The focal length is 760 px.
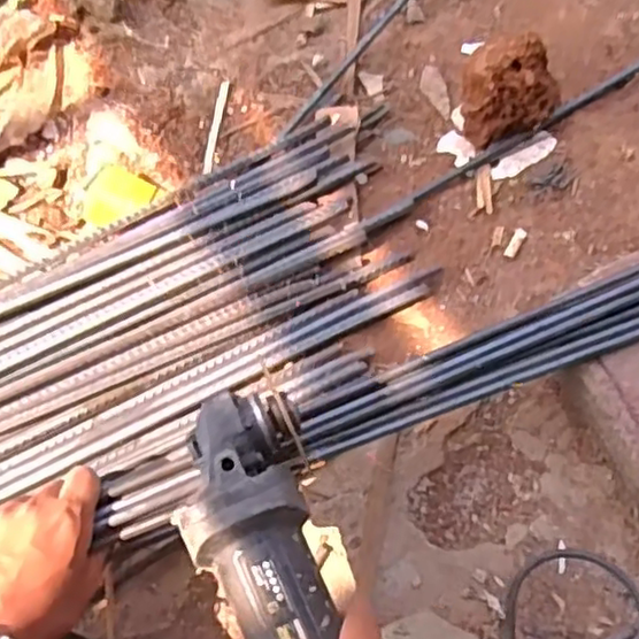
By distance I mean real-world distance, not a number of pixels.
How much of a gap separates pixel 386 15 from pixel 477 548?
1.582ft

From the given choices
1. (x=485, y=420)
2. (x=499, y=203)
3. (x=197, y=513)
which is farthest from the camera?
(x=499, y=203)

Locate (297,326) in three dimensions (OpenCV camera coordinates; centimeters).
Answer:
(-1.8, 0.8, 60.8)

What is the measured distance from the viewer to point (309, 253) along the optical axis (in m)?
0.628

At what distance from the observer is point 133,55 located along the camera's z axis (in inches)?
27.82

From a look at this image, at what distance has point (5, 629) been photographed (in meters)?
0.427

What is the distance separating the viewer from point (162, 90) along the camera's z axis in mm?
693

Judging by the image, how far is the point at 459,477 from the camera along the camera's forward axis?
1.894 ft

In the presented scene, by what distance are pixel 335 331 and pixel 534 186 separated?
0.215 m

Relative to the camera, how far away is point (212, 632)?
534 mm

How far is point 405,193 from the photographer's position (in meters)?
0.665

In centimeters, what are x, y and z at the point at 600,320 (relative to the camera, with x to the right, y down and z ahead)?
(19.9, 0.2, 53.8)

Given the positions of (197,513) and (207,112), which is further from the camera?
(207,112)

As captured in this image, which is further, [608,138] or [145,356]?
[608,138]

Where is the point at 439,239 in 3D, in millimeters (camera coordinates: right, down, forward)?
(101, -65, 647)

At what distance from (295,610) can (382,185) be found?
38.2 centimetres

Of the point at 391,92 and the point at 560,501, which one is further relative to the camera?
the point at 391,92

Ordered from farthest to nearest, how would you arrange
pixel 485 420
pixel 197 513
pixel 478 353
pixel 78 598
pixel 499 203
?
pixel 499 203, pixel 485 420, pixel 478 353, pixel 78 598, pixel 197 513

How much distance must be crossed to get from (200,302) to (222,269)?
3.3 centimetres

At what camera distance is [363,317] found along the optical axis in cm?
61.6

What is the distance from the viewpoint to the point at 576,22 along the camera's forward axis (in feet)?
2.324

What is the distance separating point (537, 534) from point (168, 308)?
33.7 centimetres

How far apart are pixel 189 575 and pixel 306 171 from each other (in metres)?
0.337
